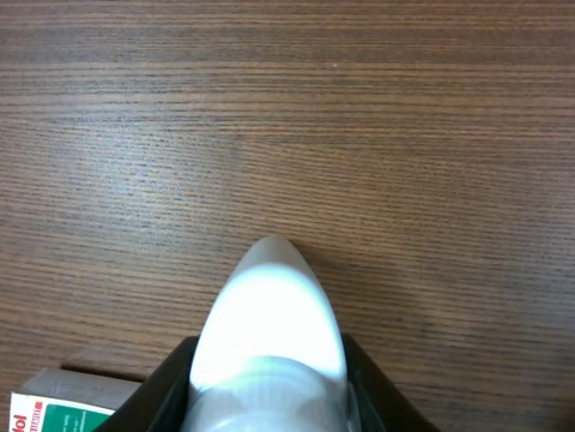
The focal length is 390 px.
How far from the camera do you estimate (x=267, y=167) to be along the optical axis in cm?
17.0

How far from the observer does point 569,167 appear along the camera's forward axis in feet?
0.55

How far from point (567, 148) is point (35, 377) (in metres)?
0.25

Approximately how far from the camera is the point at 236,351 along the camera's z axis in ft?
0.26

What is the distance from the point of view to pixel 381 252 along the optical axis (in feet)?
0.55

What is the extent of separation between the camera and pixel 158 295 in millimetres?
171

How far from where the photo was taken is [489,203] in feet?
0.55

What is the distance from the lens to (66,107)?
17.3 cm

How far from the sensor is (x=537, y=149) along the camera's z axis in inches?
6.59

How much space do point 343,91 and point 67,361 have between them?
0.17 metres

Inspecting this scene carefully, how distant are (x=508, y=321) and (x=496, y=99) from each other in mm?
94

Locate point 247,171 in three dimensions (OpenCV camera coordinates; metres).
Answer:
(-0.018, -0.020, 0.171)

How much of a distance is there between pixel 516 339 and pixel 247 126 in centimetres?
14.7

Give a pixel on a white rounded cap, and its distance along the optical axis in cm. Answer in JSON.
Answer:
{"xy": [271, 324], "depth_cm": 8.2}

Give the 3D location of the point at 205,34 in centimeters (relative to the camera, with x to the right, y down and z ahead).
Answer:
(-3.7, -8.1, 17.2)
